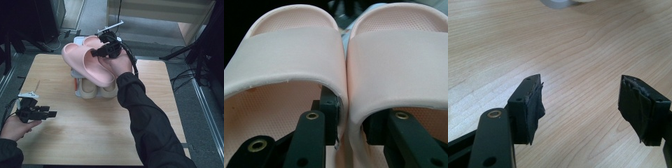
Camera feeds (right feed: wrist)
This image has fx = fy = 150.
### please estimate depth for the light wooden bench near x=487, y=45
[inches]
6.5in

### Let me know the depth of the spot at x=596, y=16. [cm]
23.6cm

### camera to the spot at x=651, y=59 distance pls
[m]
0.245m

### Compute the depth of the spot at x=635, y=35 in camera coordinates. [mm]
251mm

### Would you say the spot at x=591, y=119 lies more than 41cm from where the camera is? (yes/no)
No

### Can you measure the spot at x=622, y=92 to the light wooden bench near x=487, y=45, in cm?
14.4cm

